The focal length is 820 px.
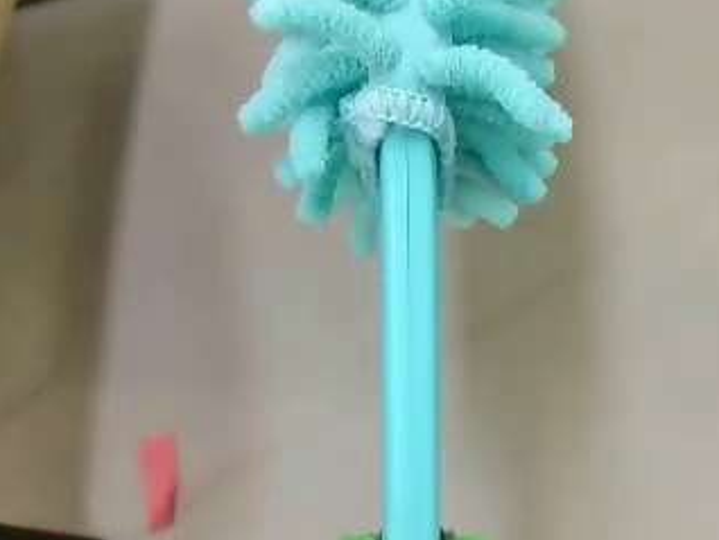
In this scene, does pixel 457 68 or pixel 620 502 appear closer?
pixel 457 68

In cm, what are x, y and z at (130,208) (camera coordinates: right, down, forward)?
(-13.8, -3.8, 48.2)

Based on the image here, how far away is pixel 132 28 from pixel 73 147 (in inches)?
3.76

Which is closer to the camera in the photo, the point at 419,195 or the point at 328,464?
the point at 419,195

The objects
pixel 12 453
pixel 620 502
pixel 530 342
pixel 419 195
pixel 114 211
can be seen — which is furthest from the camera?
pixel 114 211

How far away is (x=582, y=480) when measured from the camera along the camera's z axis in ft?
1.197

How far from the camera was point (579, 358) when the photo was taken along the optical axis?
386 millimetres

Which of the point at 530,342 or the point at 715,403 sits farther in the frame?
the point at 530,342

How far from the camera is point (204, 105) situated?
49.6cm

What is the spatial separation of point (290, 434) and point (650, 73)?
27.8cm

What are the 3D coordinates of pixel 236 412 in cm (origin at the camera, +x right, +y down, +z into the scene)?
(-6.4, 7.3, 41.8)

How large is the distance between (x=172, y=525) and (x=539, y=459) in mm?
189

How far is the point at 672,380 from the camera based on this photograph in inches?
14.62

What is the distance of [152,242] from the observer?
1.536 ft

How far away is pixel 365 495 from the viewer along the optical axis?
0.386 m

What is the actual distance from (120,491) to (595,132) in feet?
1.050

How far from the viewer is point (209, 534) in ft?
1.304

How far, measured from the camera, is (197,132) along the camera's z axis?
490mm

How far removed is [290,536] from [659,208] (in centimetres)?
25.0

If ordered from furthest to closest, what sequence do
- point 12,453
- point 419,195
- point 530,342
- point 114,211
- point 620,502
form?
point 114,211 > point 12,453 > point 530,342 > point 620,502 > point 419,195

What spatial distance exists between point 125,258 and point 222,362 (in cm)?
9.4

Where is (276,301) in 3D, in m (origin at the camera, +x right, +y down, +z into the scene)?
(-0.044, 0.016, 0.435)

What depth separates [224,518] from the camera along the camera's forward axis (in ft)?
1.308
